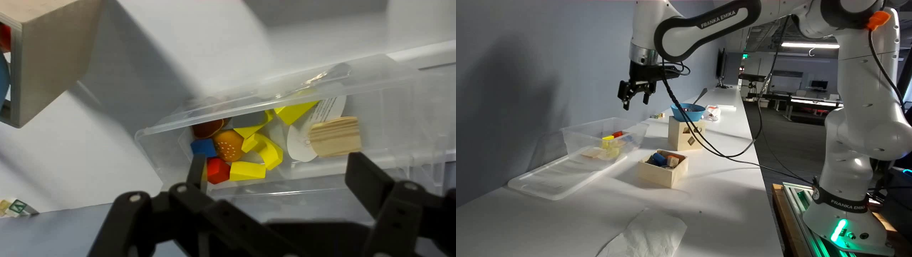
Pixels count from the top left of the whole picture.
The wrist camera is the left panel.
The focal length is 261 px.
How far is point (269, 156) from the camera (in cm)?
40.6
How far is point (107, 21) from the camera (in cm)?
35.1
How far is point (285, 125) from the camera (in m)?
0.40
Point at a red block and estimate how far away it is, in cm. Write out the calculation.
Location: (218, 170)
Opposite edges: (218, 157), (218, 183)
Size in pixels = 183 - 157 = 26 px
True size ≈ 4.3 cm
Depth = focal length · true size / size in pixels = 261 · 4.3 / 26 = 43.2 cm
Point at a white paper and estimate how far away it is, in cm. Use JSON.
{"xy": [300, 146], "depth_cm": 41.7}
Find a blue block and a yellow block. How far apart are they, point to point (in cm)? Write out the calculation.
Blue block: at (204, 147), depth ≈ 40.5 cm
Yellow block: at (247, 170), depth ≈ 41.9 cm
Gap in the image plane ≈ 7.9 cm
Depth gap = 41.9 - 40.5 = 1.4 cm
Straight-line distance = √(gap in the image plane² + depth gap²) = √(7.9² + 1.4²) = 8.0 cm
